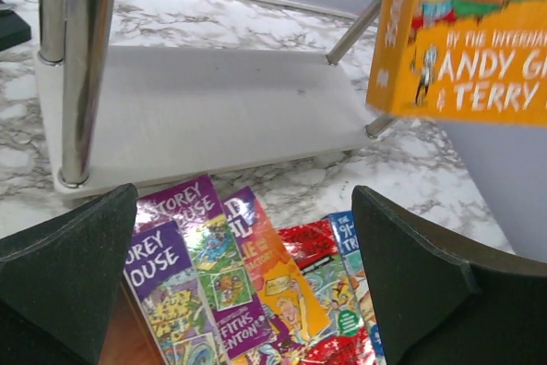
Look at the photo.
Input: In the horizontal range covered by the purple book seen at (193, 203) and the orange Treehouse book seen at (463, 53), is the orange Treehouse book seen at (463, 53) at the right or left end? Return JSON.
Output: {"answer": "right"}
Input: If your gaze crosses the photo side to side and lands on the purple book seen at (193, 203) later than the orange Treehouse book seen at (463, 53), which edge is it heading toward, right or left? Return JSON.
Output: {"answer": "left"}
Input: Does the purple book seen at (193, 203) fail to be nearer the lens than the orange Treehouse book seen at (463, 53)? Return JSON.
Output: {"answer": "yes"}
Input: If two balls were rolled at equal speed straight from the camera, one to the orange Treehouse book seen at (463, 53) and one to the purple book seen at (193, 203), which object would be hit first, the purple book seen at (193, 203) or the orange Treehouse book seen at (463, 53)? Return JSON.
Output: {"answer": "the orange Treehouse book"}
